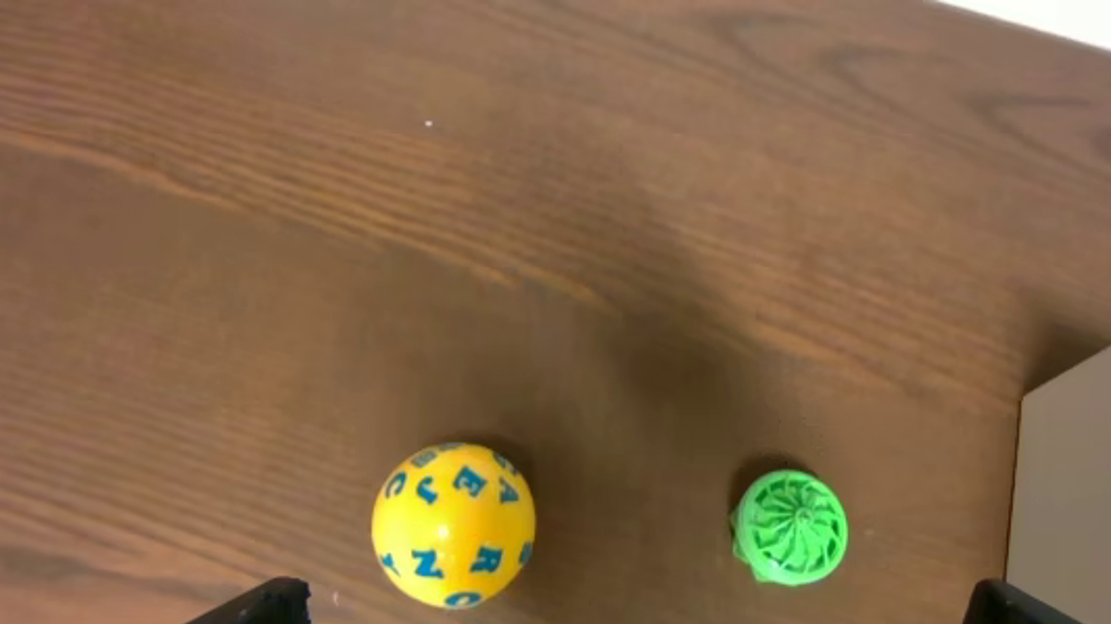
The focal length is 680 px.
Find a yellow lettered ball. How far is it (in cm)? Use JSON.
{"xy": [452, 514], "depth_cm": 25.4}
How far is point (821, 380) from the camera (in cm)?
37.2
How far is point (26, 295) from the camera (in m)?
0.333
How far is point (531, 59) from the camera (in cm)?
44.1
